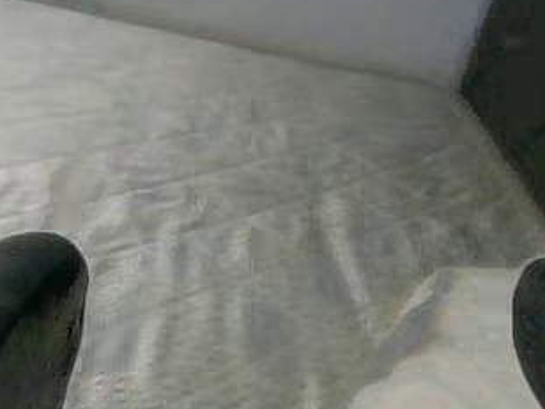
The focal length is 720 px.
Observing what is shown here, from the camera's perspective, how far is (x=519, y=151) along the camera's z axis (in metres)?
1.12

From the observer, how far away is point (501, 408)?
415 mm

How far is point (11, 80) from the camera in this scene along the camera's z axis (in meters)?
1.01

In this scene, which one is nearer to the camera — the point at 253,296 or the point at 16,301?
the point at 16,301

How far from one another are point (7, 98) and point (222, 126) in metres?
0.30

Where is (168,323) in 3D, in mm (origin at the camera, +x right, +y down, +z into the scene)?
(-96, 109, 660)

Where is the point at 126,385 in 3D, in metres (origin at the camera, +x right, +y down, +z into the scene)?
(-0.120, 0.148, 0.583)

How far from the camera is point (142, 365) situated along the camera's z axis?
1.991ft

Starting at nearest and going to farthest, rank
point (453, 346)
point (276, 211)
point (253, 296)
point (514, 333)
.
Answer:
point (514, 333) → point (453, 346) → point (253, 296) → point (276, 211)

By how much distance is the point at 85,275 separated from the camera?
4.02 inches

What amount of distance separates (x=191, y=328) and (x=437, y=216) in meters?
0.43

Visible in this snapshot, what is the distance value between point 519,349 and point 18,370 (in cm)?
6.9

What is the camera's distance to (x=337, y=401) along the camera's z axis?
2.059 feet

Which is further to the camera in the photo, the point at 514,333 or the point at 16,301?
the point at 514,333

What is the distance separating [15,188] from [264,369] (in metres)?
0.35

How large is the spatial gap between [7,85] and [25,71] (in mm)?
62

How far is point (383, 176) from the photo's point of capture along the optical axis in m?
1.03

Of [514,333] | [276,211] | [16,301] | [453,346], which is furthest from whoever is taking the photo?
[276,211]

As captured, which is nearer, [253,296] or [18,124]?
[253,296]

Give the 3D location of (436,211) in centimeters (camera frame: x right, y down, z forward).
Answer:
(22.0, 1.0, 97.9)

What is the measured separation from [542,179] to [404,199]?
0.21 m

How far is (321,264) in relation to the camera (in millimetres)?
806

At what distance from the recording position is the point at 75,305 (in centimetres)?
9.7
